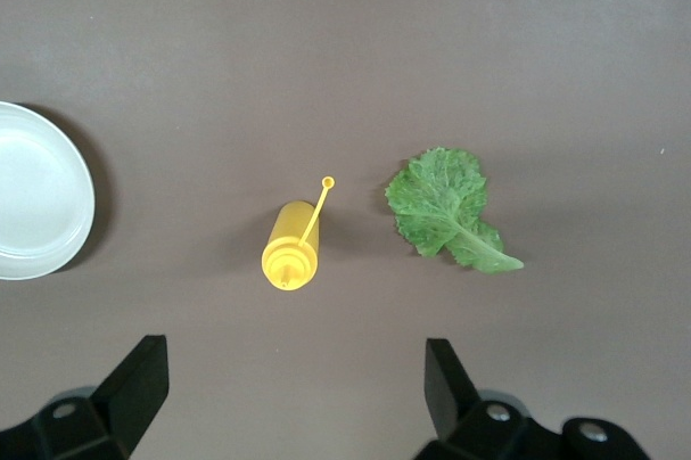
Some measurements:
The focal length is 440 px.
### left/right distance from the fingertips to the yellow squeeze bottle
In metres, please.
left: 0.020

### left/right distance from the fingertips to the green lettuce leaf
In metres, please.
right: 0.144

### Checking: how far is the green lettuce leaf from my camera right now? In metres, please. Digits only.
0.488

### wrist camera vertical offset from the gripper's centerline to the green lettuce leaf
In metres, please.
up: 0.004

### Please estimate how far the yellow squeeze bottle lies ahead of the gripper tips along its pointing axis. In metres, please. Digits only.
0.204

